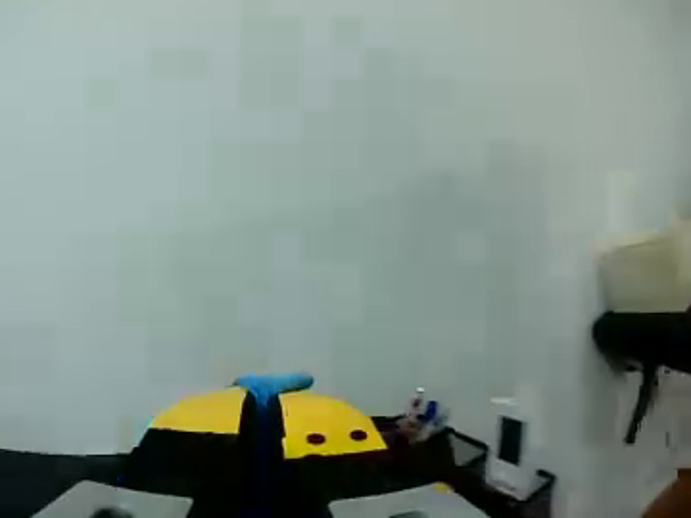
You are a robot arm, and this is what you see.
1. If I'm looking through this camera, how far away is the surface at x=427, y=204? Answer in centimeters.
72.0 centimetres
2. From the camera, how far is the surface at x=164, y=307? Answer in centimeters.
62.9 centimetres
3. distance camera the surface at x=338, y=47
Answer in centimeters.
69.8 centimetres
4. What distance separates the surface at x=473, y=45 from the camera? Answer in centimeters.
75.9 centimetres
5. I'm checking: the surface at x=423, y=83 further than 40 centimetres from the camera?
yes
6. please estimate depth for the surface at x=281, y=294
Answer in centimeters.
66.7 centimetres
